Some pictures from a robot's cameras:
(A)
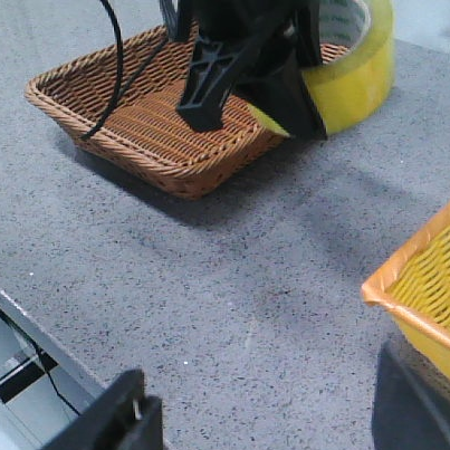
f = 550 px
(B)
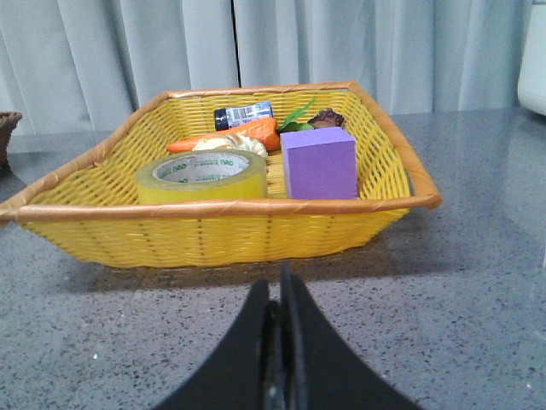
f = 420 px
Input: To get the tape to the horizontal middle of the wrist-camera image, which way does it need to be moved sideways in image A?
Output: Left.
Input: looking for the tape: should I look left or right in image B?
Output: Left.
